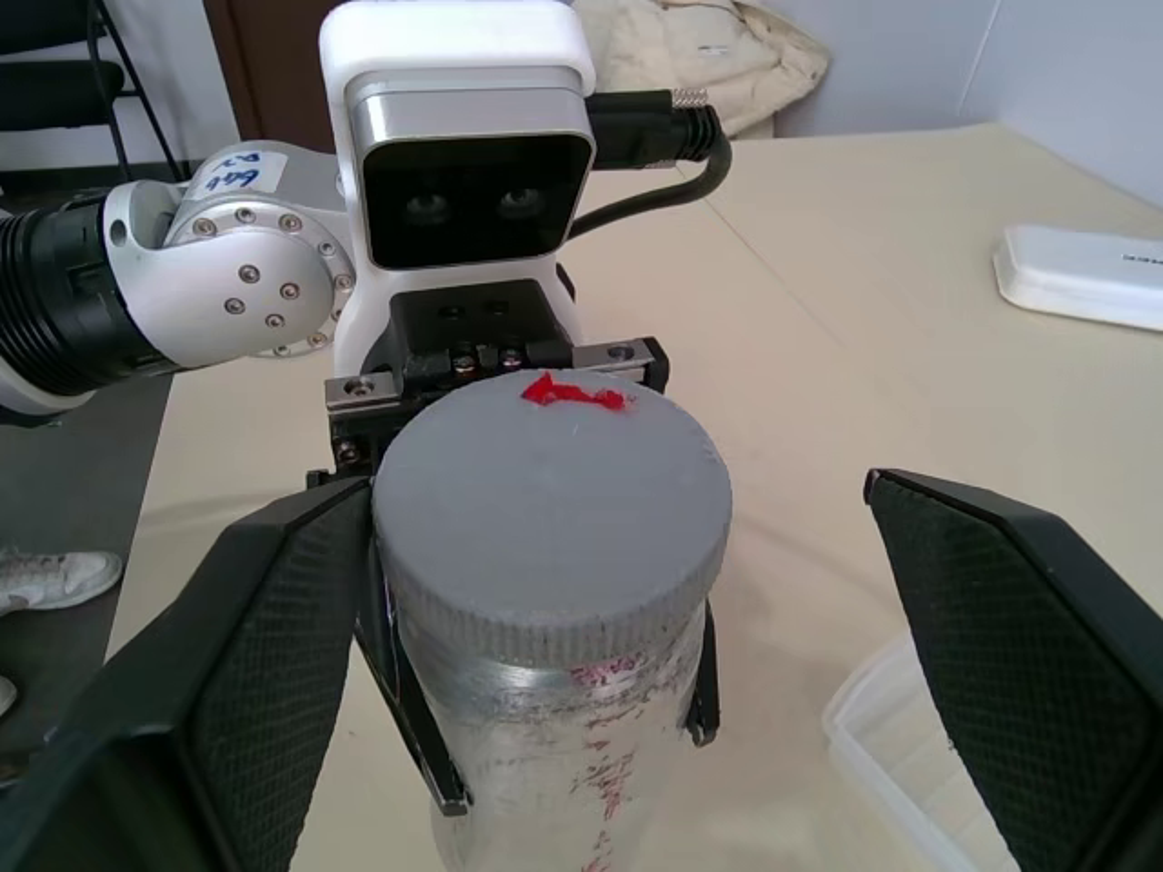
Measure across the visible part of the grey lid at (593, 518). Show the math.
True span ≈ 4.6 cm
Opposite edges: (377, 518), (729, 518)
Span in the image = 729 - 377 = 352 px
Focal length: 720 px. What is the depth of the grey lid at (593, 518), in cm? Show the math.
Depth = focal length · true span / span in the image = 720 · 4.6 / 352 = 9.4 cm
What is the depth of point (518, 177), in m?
0.13
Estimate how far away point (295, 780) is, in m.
0.07
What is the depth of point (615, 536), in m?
0.09
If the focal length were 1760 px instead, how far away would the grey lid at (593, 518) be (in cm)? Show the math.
Depth = focal length · true span / span in the image = 1760 · 4.6 / 352 = 23.0 cm
